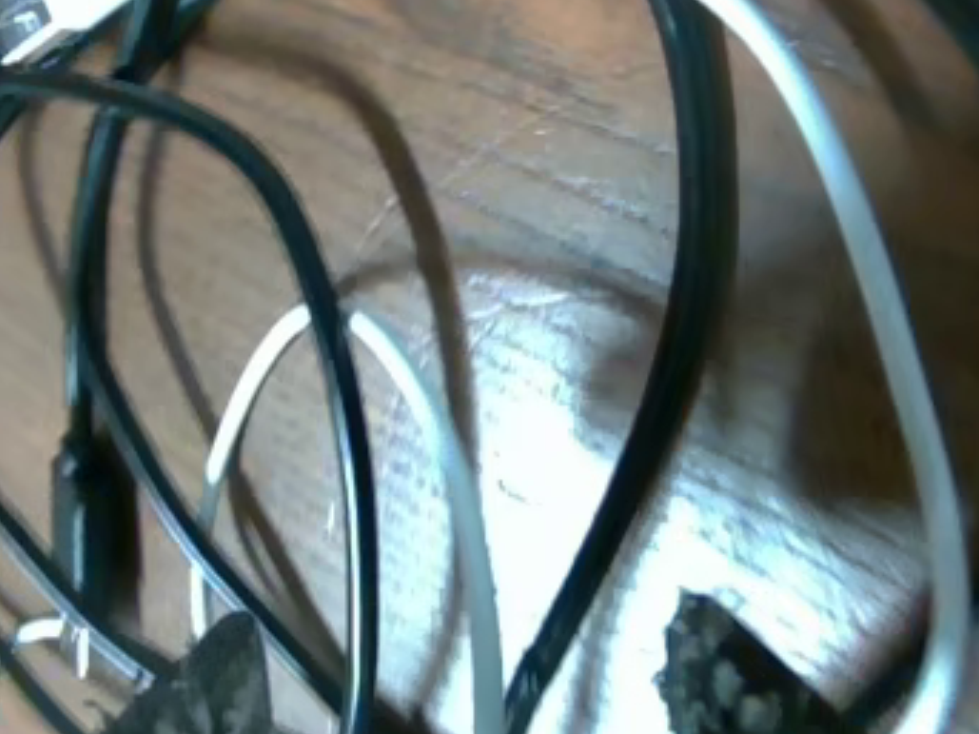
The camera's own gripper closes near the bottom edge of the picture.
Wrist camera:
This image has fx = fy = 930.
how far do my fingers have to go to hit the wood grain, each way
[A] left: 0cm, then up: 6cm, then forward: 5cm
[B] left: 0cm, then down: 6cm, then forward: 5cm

[A]

